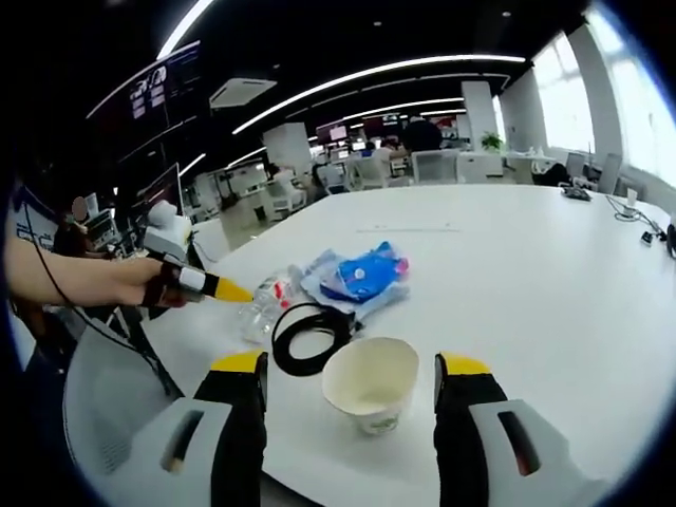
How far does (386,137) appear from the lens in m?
3.120

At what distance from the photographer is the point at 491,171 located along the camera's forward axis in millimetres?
3857

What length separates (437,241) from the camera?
0.476 metres

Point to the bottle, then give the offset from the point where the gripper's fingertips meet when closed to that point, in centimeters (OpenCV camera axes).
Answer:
(264,306), offset (-14.2, 2.2, 19.7)

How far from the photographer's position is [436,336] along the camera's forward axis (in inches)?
9.82

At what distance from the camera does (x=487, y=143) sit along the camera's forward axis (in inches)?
106.10

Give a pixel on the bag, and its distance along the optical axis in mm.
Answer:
[359, 276], 367 mm

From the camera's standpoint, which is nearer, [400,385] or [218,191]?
[400,385]

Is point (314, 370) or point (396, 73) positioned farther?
point (396, 73)

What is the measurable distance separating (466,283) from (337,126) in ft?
12.173

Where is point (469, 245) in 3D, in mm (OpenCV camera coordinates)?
(258, -25, 425)

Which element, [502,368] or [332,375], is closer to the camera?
[332,375]

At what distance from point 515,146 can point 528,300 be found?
5853mm

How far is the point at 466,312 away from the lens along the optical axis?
0.270m

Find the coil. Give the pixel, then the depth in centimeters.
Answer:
[311,336], 29.9 centimeters

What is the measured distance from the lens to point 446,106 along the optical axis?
4.398 m

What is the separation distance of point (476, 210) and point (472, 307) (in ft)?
1.473

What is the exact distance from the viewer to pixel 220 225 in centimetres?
194.9

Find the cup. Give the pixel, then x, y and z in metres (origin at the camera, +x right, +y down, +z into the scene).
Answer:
[371, 382], at (0.022, 0.120, 0.189)

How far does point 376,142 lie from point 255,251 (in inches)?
124.05

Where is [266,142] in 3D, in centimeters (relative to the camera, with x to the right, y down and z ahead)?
(-219.4, -309.7, 511.8)

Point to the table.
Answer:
(549, 275)
